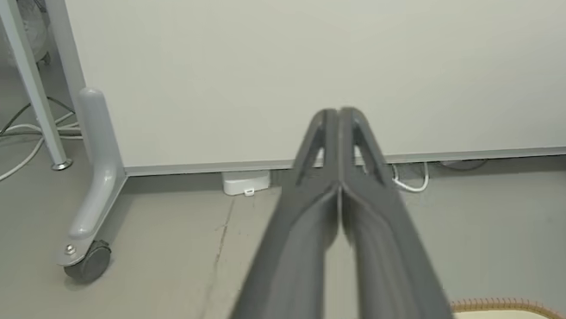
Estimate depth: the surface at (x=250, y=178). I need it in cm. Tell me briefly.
The camera sees the surface at (x=250, y=178) at a depth of 87.3 cm.
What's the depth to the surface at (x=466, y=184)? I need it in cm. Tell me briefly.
The surface at (x=466, y=184) sits 85.6 cm from the camera.
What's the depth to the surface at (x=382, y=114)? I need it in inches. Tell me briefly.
From the viewpoint of this photo, the surface at (x=382, y=114) is 30.1 in away.
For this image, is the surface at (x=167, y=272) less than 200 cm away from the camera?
yes
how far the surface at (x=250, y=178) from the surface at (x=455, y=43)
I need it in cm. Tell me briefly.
Measured in 3D, the distance from the surface at (x=250, y=178) to the surface at (x=455, y=43) is 47.0 cm.
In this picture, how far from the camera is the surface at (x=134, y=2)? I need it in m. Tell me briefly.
From the viewpoint of this photo, the surface at (x=134, y=2) is 0.659 m away.
